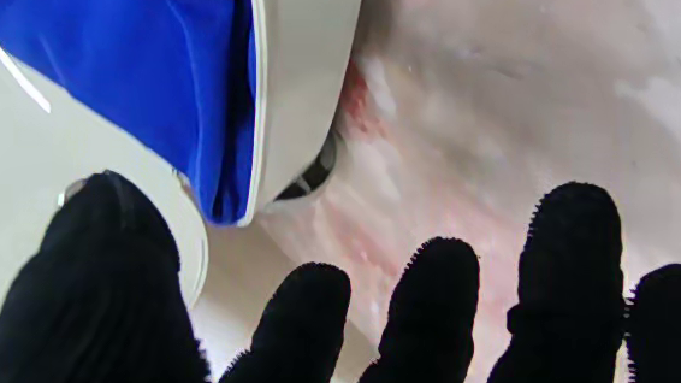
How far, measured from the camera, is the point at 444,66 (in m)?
0.232

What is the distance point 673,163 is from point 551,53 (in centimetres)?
4.5

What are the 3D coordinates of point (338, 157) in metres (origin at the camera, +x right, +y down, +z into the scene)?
(-0.001, -0.017, 0.330)

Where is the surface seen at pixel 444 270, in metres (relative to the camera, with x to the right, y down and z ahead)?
(0.022, 0.017, 0.144)

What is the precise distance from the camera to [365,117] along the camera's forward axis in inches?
11.37

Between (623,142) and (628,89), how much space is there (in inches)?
0.72

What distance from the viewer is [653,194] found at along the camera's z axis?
202 mm

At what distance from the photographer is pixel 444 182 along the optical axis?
276 mm

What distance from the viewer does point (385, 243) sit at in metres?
0.355

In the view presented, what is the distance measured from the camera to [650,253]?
0.217 m

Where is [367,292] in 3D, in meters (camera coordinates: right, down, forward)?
(0.017, 0.064, 0.419)

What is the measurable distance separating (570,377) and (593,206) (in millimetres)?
33

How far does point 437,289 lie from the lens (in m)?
0.141

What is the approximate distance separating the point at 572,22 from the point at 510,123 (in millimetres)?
48

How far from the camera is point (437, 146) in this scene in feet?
0.863

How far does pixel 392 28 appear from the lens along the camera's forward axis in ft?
0.781

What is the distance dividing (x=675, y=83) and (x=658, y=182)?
0.113 feet

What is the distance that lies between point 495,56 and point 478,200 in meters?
0.073
